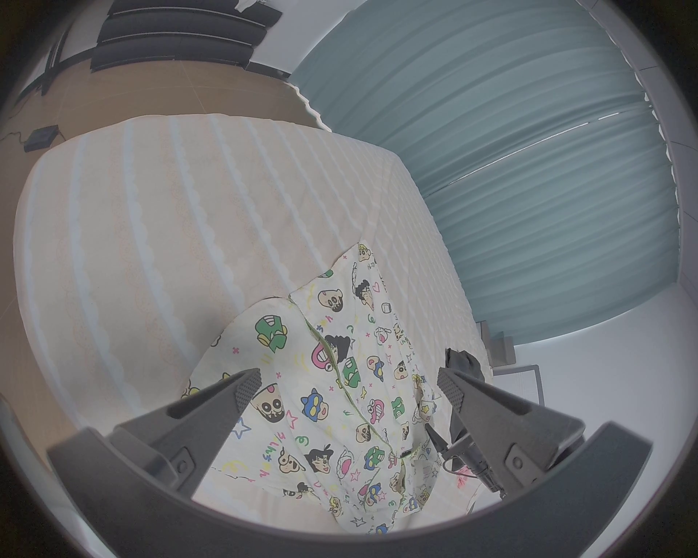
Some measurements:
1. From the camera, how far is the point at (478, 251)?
Roughly 50.4 inches.
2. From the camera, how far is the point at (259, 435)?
Roughly 6.3 inches.
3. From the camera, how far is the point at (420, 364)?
Roughly 18.3 inches.
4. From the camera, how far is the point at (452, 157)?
Roughly 41.8 inches.
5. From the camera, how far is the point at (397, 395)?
Roughly 14.0 inches.
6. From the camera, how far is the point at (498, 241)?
Roughly 45.6 inches.
